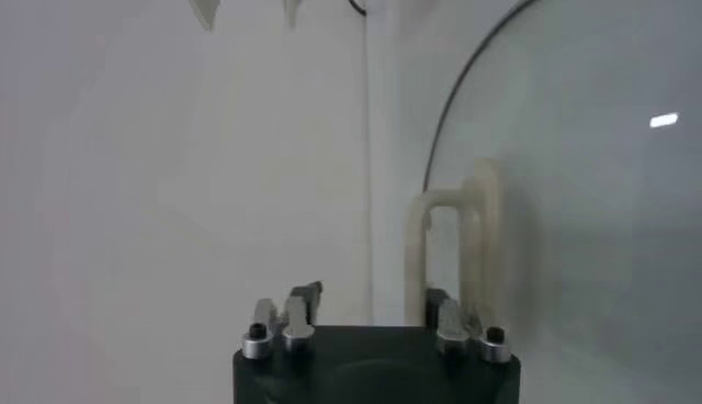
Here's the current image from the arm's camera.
shallower of point (318, 186) and point (541, 55)	Point (541, 55).
measured depth of point (75, 75)	47.7 centimetres.
point (213, 150) depth	50.0 centimetres.
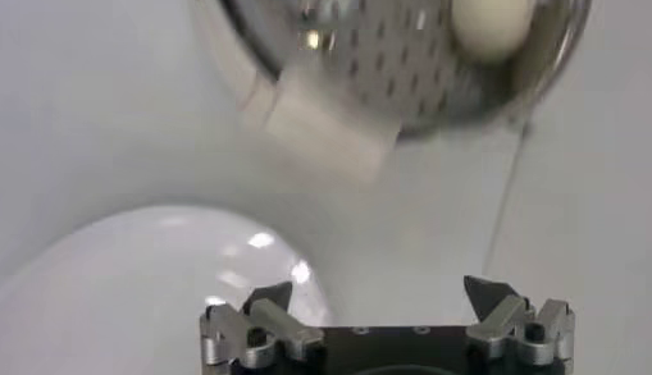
shallower of point (610, 287) and the plate near (103, 293)	The plate near (103, 293).
measured depth of the steamer near (372, 64)	31.7 centimetres.
point (404, 206) depth	50.2 centimetres.
